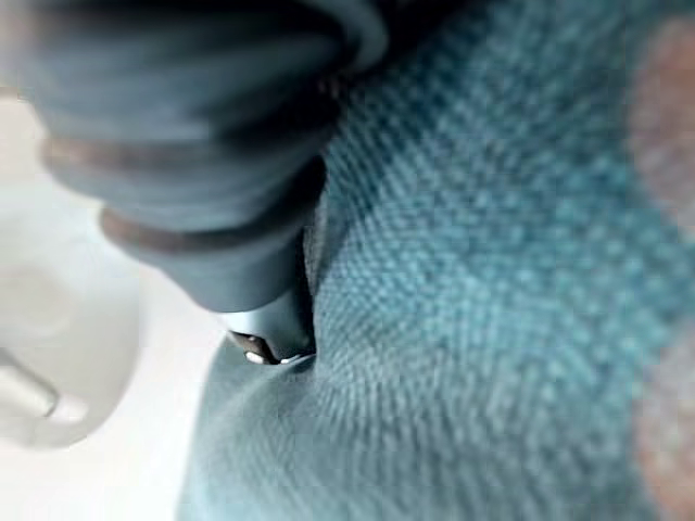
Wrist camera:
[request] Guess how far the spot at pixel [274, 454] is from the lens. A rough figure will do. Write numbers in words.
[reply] eighty-two millimetres
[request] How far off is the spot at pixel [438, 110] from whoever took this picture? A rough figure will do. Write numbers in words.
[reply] fifty-nine millimetres
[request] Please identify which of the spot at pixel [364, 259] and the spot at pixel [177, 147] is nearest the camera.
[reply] the spot at pixel [177, 147]
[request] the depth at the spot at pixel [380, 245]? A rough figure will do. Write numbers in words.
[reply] seventy-one millimetres
